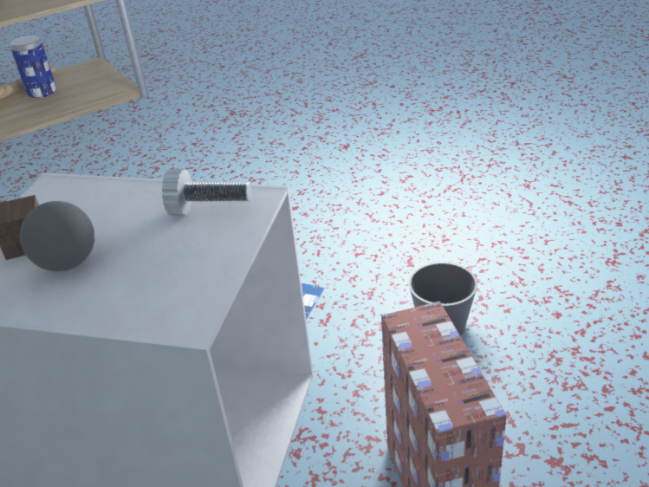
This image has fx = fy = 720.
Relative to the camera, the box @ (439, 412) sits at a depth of 0.618m.
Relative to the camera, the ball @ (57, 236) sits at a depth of 0.646m.
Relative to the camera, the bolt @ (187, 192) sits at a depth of 0.733m.
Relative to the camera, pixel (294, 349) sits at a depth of 0.924m.
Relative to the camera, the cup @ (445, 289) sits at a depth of 1.012m.
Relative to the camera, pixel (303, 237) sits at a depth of 1.205m.
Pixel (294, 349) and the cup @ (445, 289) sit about 0.238m from each other.
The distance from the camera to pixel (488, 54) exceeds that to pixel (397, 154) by 0.358m.
